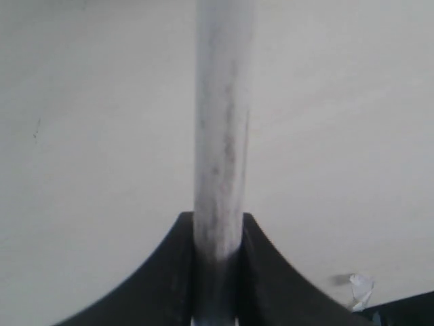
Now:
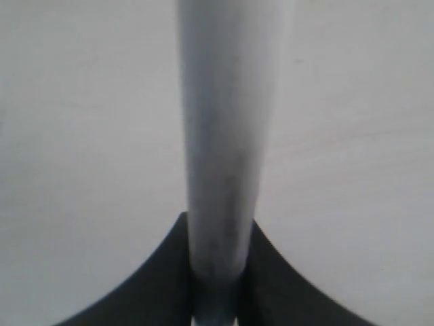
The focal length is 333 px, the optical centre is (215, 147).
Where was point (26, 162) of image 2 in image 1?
[62, 165]
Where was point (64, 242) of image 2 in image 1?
[94, 239]
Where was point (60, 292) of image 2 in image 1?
[89, 295]
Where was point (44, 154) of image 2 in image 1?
[78, 155]
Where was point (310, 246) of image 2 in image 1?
[305, 208]
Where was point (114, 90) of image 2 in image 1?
[133, 92]
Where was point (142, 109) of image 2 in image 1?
[155, 104]
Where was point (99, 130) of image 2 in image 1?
[122, 127]
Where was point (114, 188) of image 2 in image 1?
[136, 178]
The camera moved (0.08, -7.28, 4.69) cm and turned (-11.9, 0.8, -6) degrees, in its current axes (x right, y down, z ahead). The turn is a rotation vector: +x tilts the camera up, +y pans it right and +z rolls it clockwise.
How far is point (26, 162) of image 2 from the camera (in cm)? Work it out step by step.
In image 1: (62, 165)
Lens distortion: small
Without the rotation = (62, 165) rotated by (11.9, -0.8, 6) degrees = (56, 79)
Parallax in y = 79 - 162 = -83 px
Pixels from centre = 79 - 147 = -68 px
Depth = (focal length * move down - pixels from centre * move ahead) / parallax = (333 * (-7.28) - (-68) * 4.69) / (-83) = (-2424.24 - (-318.92)) / (-83) = -2105.32 / (-83) = 25.4 cm
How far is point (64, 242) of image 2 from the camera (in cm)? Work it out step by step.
In image 1: (94, 239)
Lens distortion: small
Without the rotation = (94, 239) rotated by (11.9, -0.8, 6) degrees = (87, 155)
Parallax in y = 155 - 242 = -87 px
Pixels from centre = 155 - 147 = 8 px
Depth = (focal length * move down - pixels from centre * move ahead) / parallax = (333 * (-7.28) - 8 * 4.69) / (-87) = (-2424.24 - 37.52) / (-87) = -2461.76 / (-87) = 28.3 cm
